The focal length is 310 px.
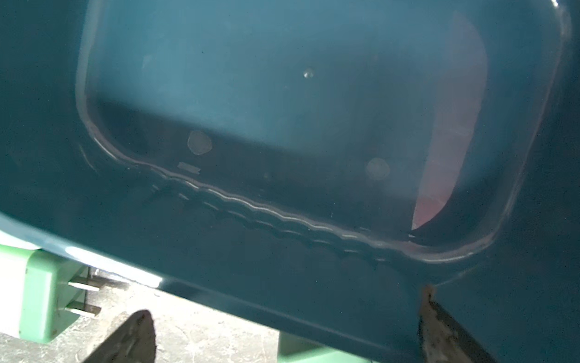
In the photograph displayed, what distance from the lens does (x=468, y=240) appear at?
161 mm

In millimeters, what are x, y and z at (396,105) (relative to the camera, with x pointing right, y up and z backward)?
(52, 36, -153)

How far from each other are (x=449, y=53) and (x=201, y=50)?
12.1 centimetres

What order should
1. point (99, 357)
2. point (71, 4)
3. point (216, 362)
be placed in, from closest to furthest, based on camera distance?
point (99, 357) < point (71, 4) < point (216, 362)

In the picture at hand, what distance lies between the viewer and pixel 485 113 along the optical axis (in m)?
0.152

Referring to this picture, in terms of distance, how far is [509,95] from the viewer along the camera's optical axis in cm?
15.0

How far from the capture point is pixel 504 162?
0.155 m

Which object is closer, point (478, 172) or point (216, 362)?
point (478, 172)

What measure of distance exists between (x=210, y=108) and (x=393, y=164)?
9.6cm

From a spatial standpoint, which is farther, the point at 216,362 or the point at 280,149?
the point at 216,362

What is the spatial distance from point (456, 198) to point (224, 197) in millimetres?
117

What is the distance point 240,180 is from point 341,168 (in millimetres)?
52

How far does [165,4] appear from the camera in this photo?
0.149 meters

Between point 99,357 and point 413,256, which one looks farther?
point 413,256

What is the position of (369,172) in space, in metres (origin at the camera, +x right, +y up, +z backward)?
(0.040, 0.005, -0.158)

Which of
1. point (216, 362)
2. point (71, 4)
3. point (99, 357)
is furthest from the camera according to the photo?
point (216, 362)

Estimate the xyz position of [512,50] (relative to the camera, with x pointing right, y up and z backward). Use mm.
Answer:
(106, 59, -147)

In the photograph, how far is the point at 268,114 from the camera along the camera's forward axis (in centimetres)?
15.5

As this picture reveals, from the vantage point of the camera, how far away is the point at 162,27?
151 mm

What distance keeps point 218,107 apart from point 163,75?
0.104 ft

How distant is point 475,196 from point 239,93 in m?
0.127

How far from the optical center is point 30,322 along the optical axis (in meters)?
0.149

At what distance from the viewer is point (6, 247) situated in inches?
5.77
